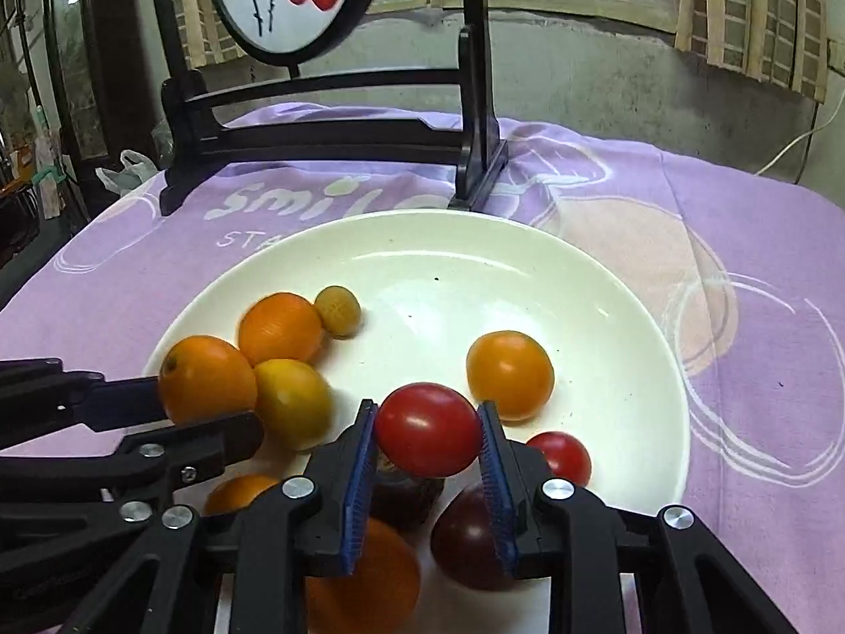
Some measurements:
**how wide the red tomato located at x=429, y=428 is? Tell me briefly.**
The red tomato located at x=429, y=428: about 29 millimetres.

**Distance of the red tomato located at x=429, y=428 from the lens? Tell me briefly.**
About 104 millimetres from the camera.

